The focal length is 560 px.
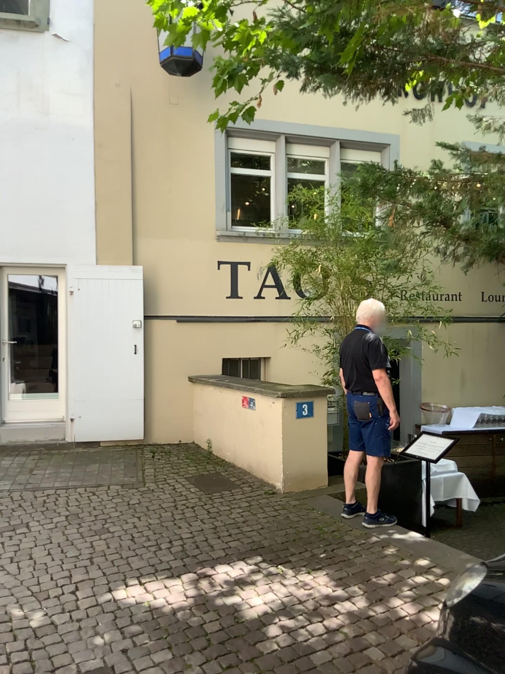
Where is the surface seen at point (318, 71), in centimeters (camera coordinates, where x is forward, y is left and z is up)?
(429, -50, 203)

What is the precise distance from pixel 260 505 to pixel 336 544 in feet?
3.26

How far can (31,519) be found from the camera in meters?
4.45

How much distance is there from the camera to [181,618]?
3.02 meters

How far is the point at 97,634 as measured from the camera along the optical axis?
2.88 m

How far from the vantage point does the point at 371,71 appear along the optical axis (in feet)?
13.3

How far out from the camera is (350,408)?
435cm

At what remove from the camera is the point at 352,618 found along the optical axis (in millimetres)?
2959

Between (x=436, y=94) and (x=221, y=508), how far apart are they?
3627 mm

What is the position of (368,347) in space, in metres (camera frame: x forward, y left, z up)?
(4.26, -0.87, -0.10)

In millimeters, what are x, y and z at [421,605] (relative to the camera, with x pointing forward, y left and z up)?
(3070, -920, -1486)

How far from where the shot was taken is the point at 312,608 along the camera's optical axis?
3.07m

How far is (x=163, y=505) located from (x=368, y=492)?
5.64ft

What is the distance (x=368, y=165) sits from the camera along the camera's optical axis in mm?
3105

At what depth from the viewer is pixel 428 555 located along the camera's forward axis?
3.67 meters
